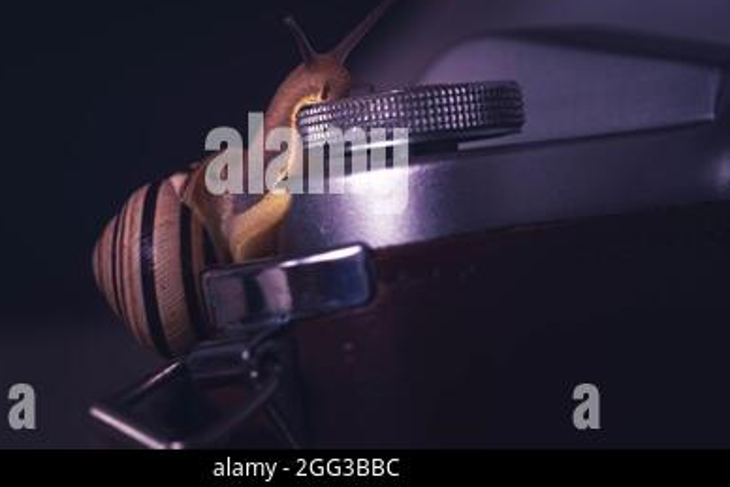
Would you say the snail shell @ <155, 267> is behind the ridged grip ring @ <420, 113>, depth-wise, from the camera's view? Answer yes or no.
yes
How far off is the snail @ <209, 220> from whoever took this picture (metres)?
I'd estimate 0.164 m.
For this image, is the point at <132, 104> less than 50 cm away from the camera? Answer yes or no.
yes
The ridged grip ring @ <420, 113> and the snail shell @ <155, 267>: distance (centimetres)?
My estimate is 3.8 cm.
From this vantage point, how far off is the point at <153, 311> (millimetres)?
The point at <153, 311> sits about 163 mm away.
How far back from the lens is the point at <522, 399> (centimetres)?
Around 13.6 cm.
